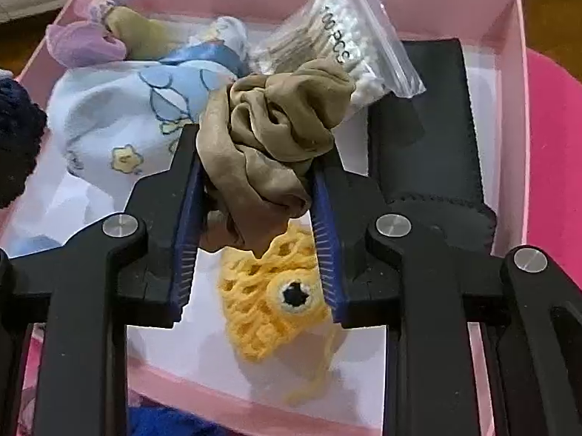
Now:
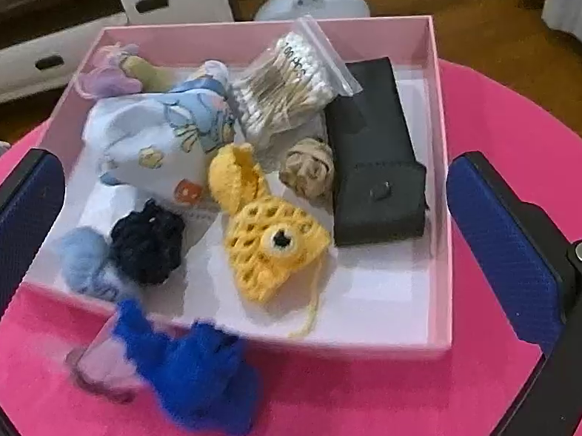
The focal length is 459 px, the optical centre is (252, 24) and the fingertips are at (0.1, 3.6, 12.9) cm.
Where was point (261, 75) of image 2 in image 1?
[289, 47]
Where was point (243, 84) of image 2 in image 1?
[264, 55]
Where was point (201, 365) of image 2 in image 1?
out of view
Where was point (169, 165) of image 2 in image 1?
[151, 170]
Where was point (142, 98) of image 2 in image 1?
[125, 70]
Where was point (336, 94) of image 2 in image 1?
[388, 91]
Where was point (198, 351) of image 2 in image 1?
out of view
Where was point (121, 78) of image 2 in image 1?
[100, 41]
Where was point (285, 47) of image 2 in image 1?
[324, 13]
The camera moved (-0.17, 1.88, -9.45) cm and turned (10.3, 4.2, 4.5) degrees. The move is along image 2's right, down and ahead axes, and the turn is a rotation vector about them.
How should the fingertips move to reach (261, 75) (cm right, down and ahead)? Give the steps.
In image 1: (289, 47)
Lens distortion: small
Corrected for the turn = (289, 47) rotated by (-10.3, -4.2, -4.5) degrees = (261, 129)
Disparity in y = 129 - 75 = 54 px
Pixels from centre = 129 - 24 = 105 px
Depth = (focal length × move down - pixels from centre × move ahead) / disparity = (459 × 1.88 - 105 × (-9.45)) / 54 = (862.92 - (-992.25)) / 54 = 1855.17 / 54 = 34.4 cm
Right of the camera = (x - centre x) × depth / focal length = (261 - 252) × 34.4 / 459 = 0.7 cm
Down from the camera = (y - centre y) × depth / focal length = (75 - 24) × 34.4 / 459 = 3.8 cm
From the fingertips = (right, down, depth) - fingertips = (0.7, 3.8, 34.4) - (0.1, 3.6, 12.9) = (0.6, 0.2, 21.5) cm
Between the fingers? no
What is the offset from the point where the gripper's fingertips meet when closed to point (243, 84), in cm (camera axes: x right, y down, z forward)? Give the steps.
In image 1: (264, 55)
Lens distortion: small
Corrected for the turn = (264, 55) rotated by (-10.3, -4.2, -4.5) degrees = (236, 140)
Disparity in y = 140 - 84 = 56 px
Pixels from centre = 140 - 24 = 116 px
Depth = (focal length × move down - pixels from centre × move ahead) / disparity = (459 × 1.88 - 116 × (-9.45)) / 56 = (862.92 - (-1096.2)) / 56 = 1959.12 / 56 = 35.0 cm
Right of the camera = (x - centre x) × depth / focal length = (243 - 252) × 35.0 / 459 = -0.7 cm
Down from the camera = (y - centre y) × depth / focal length = (84 - 24) × 35.0 / 459 = 4.6 cm
From the fingertips = (right, down, depth) - fingertips = (-0.7, 4.6, 35.0) - (0.1, 3.6, 12.9) = (-0.8, 1.0, 22.1) cm
Between the fingers? no
